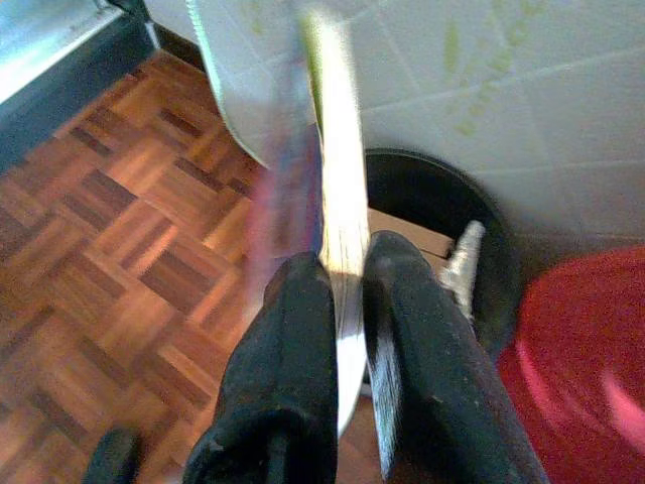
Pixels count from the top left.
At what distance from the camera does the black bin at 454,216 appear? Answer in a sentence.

I'd say 50.0 cm.

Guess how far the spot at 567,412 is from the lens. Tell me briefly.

Around 37.8 cm.

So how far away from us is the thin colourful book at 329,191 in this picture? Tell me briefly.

Looks like 9.3 cm.

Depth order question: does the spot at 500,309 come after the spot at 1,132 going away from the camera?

No.

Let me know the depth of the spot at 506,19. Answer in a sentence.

The depth is 30.4 cm.

